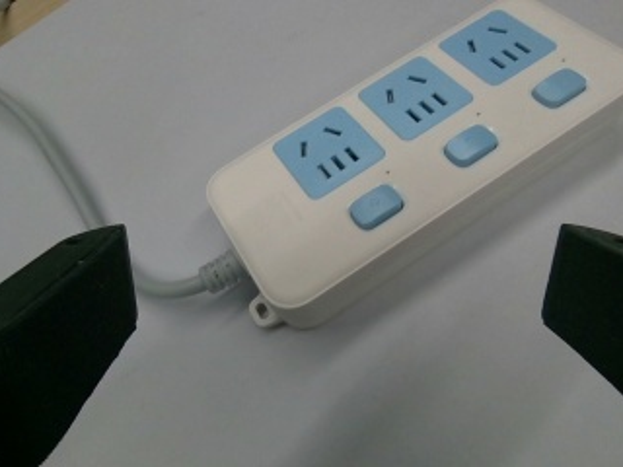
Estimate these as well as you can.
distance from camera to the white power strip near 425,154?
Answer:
about 6.2 in
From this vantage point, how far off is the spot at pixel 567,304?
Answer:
about 3.4 in
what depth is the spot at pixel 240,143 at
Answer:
about 8.5 in
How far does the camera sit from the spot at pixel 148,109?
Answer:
about 9.5 in
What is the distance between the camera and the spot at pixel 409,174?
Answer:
about 6.1 in
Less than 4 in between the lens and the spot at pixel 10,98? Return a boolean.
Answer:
false
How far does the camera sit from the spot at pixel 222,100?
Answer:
about 9.2 in
